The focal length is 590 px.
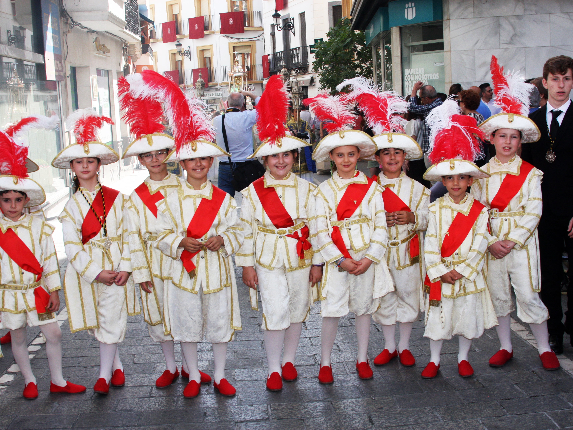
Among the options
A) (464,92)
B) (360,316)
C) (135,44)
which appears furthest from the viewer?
(135,44)

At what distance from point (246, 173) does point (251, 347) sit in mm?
3027

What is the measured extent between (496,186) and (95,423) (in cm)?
318

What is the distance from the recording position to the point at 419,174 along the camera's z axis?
7226 millimetres

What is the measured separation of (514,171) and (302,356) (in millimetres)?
2136

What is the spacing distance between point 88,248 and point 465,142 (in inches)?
107

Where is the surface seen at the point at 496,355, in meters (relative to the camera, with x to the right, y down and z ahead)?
(1.55, 1.04, 4.36)

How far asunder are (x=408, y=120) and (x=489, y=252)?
13.2ft

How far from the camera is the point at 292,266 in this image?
4059mm

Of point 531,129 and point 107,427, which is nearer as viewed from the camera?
point 107,427

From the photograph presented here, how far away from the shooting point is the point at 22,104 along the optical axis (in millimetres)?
11560

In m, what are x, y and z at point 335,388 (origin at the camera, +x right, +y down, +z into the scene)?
(0.34, 1.20, 4.08)

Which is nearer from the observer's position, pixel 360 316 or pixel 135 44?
pixel 360 316

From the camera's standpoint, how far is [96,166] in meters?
4.22

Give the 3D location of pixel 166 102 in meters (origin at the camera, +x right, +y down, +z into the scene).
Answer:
(-0.80, -0.75, 3.95)

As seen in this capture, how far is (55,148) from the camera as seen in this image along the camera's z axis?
1386 cm

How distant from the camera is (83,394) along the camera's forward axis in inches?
160

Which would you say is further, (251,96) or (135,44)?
(135,44)

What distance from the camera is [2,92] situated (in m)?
10.5

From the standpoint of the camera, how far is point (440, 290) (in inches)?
164

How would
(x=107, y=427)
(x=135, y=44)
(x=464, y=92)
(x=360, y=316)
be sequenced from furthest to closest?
1. (x=135, y=44)
2. (x=464, y=92)
3. (x=360, y=316)
4. (x=107, y=427)

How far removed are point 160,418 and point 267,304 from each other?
0.99m

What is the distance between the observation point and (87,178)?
4.15 metres
